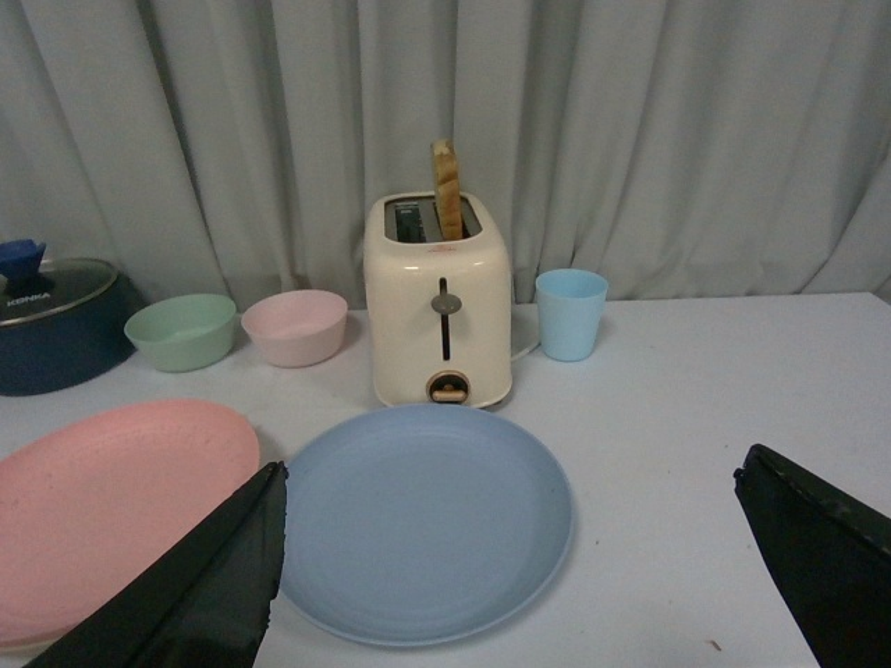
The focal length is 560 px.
### Please report the distance between the fingertips and the blue plate at 428,525.
From the end effector fingertips to the blue plate at 428,525 it is 34.0 centimeters.

### Tell me the sideways distance I'd have to cover to line up with the cream toaster at 437,292.
Measured sideways from the fingers, the position of the cream toaster at 437,292 is 1.6 centimeters left.

### If the gripper moves 60 centimeters in the direction it points, is it still short of the cream toaster at 437,292, or not?
No

